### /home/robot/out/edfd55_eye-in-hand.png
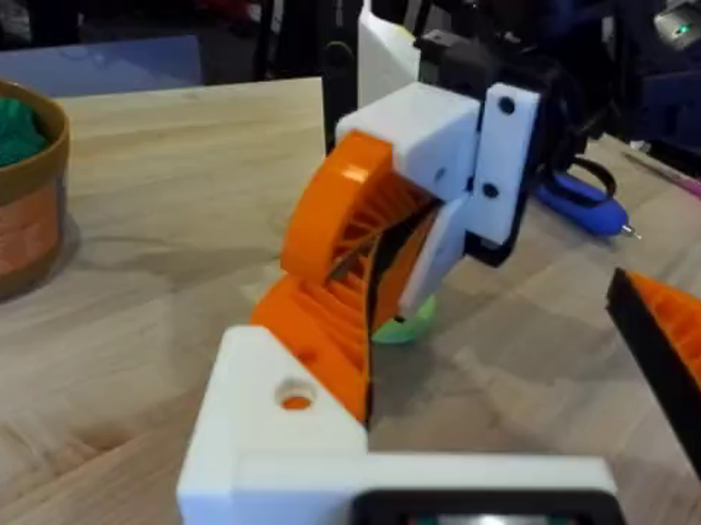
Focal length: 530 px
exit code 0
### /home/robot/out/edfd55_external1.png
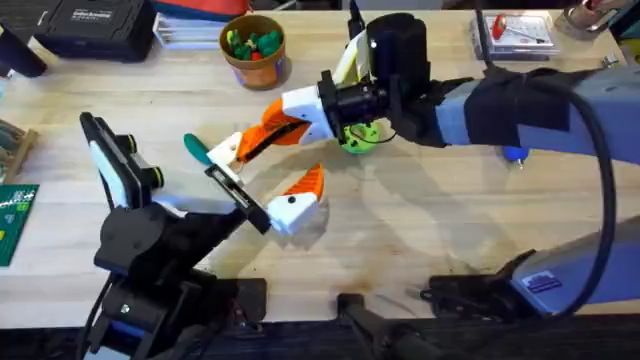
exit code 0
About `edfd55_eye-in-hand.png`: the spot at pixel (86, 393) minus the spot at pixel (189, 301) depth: -7.6 centimetres
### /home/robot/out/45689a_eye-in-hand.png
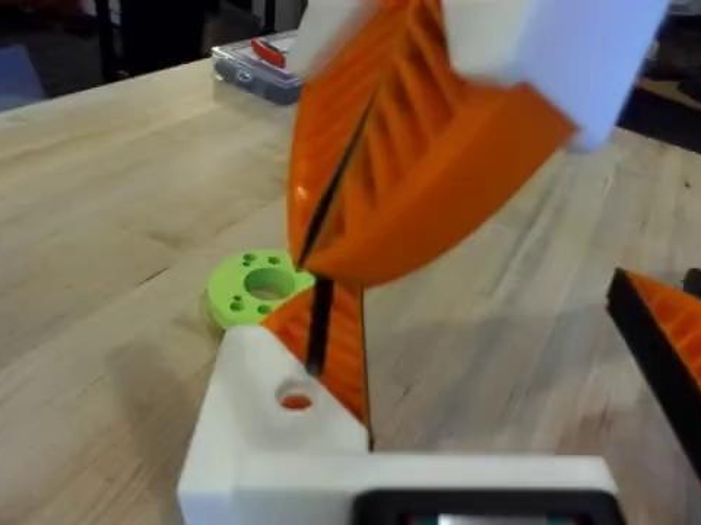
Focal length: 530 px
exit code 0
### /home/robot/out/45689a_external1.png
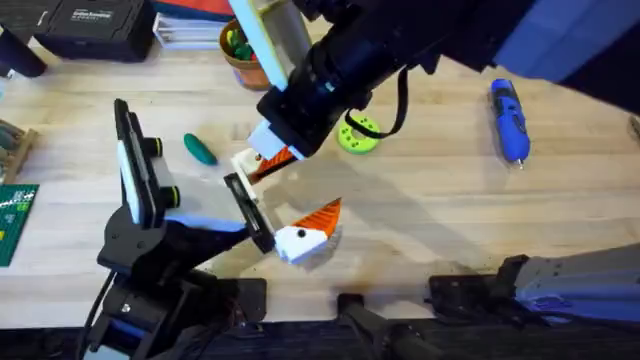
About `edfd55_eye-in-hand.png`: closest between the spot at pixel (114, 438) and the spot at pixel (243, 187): the spot at pixel (114, 438)
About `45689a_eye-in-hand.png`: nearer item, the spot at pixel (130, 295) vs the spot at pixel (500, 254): the spot at pixel (130, 295)
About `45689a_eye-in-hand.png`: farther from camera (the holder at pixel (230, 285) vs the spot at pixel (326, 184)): the holder at pixel (230, 285)
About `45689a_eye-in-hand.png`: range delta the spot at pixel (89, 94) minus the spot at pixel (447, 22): 56.1 centimetres
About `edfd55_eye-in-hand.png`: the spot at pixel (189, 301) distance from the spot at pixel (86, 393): 9.6 centimetres
